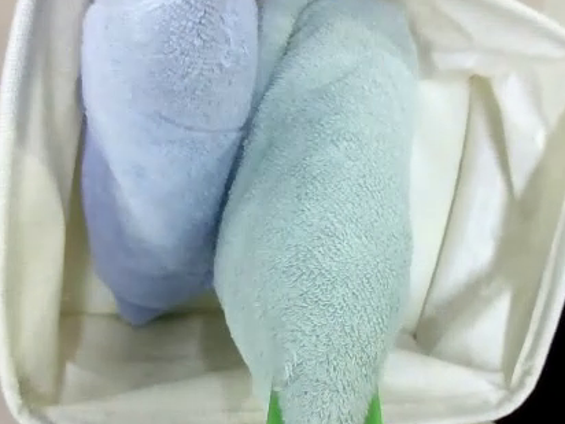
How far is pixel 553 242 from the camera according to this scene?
262 mm

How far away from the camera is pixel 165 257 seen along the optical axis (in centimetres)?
23.1

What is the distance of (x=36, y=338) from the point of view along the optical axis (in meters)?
0.19

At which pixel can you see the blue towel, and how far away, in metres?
[165,107], 0.176 metres

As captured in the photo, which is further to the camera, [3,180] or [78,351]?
[78,351]

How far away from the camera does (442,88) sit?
32.3 centimetres

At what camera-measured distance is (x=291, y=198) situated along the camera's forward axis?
5.99 inches

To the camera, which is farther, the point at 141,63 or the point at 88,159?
the point at 88,159

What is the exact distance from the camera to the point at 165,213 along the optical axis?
21.1 cm

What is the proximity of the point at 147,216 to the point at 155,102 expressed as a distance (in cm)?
5.8

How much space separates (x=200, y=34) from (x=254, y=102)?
0.04m

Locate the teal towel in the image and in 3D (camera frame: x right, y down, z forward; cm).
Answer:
(321, 272), at (1.1, 1.7, 13.9)

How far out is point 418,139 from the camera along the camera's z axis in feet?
1.07

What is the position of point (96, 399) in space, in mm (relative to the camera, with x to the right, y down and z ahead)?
(-84, 81, 200)

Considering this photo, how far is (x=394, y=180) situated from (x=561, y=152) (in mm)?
168

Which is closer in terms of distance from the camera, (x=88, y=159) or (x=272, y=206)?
(x=272, y=206)

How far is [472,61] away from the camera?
0.27 meters

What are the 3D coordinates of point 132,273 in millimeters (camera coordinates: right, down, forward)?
(-77, 30, 247)
